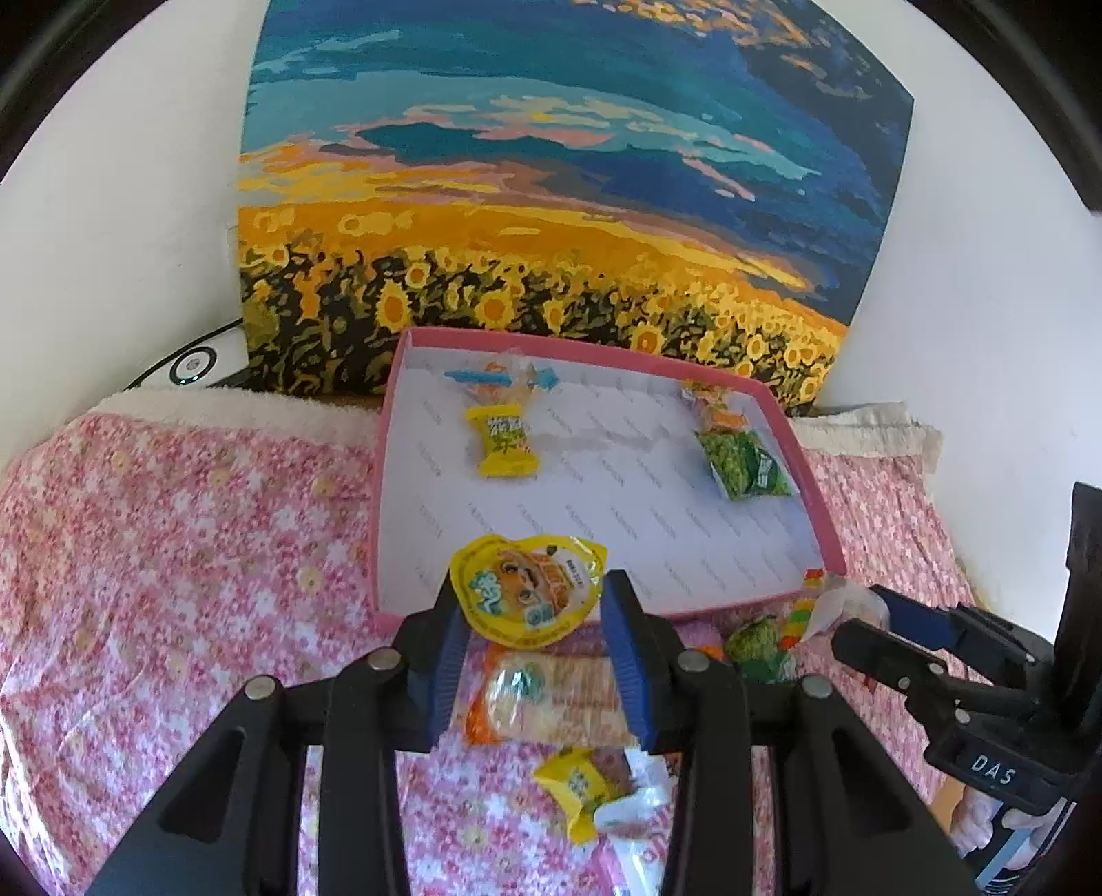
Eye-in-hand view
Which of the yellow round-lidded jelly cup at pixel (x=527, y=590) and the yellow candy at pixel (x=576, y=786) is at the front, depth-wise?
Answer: The yellow round-lidded jelly cup.
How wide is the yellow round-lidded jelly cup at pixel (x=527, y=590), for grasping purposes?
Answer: 4.0 centimeters.
